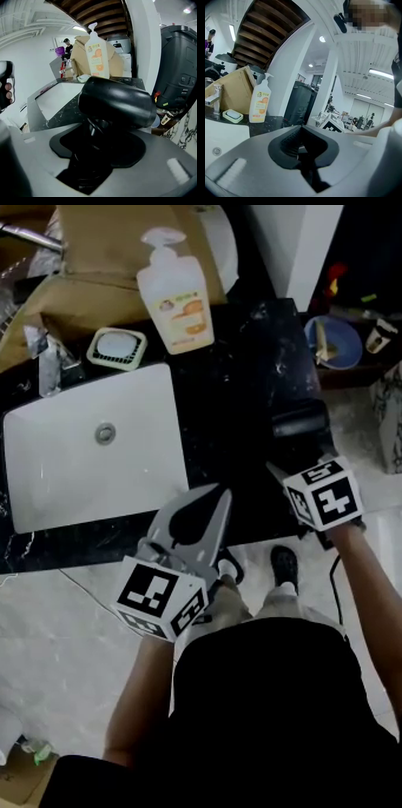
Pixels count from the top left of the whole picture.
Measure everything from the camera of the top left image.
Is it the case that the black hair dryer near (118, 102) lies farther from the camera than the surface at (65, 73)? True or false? False.
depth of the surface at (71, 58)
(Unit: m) I'd say 0.411 m.
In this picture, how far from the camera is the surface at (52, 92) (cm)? Its depth is about 40.3 cm.
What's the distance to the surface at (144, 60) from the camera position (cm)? 51.7 cm.
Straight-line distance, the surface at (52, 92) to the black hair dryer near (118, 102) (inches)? My estimate is 20.5 in.
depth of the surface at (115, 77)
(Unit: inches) Roughly 13.7 in.
